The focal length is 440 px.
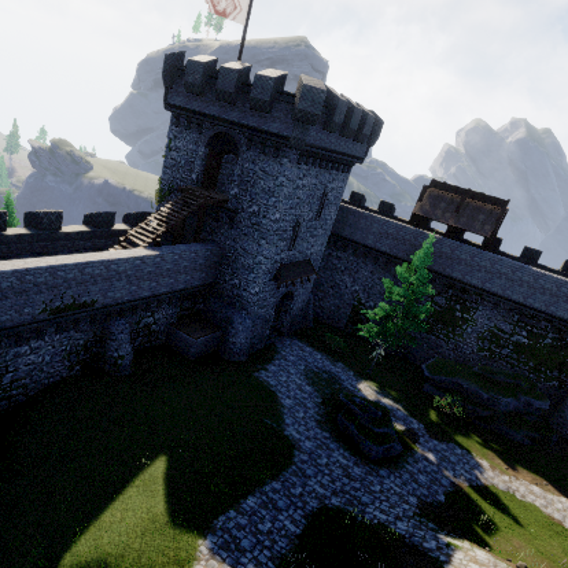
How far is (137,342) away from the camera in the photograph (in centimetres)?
2621

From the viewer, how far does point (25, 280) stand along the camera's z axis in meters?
17.7

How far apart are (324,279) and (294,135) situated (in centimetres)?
1839

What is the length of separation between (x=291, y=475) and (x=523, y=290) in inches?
933

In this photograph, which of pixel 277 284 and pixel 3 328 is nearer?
pixel 3 328

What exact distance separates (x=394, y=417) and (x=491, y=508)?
7.28 m

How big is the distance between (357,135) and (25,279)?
23083 millimetres

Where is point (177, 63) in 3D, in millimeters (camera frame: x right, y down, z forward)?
(-6851, -13780, 29052)

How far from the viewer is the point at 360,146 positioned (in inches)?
1310

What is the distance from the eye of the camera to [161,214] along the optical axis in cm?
2685

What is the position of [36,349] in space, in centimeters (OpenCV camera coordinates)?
(-1187, 311, 1987)

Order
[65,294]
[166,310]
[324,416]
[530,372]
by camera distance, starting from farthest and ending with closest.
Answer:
[530,372] → [166,310] → [324,416] → [65,294]

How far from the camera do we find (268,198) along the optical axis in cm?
2767

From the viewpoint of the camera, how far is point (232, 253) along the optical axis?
1160 inches

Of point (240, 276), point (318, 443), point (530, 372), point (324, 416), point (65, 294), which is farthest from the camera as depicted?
point (530, 372)

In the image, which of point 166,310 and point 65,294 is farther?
point 166,310

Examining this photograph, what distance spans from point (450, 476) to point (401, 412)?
18.4 ft

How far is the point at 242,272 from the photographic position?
29307mm

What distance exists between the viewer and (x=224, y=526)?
1613 centimetres

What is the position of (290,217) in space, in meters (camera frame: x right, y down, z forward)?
(0.29, -4.20, 29.31)

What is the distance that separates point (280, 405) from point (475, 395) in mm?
14837

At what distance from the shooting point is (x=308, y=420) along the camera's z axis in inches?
974

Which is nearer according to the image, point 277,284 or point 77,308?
point 77,308
